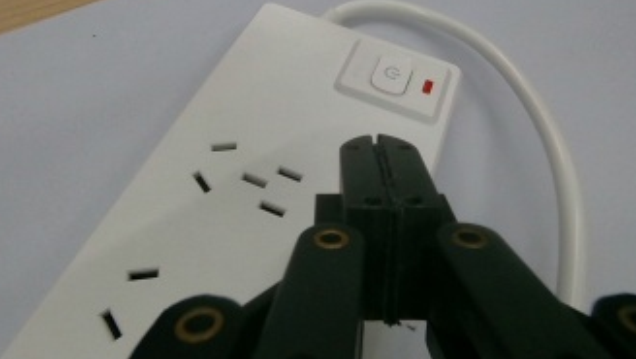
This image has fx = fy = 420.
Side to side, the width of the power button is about 0.5 inches.
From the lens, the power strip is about 6.0 inches away.
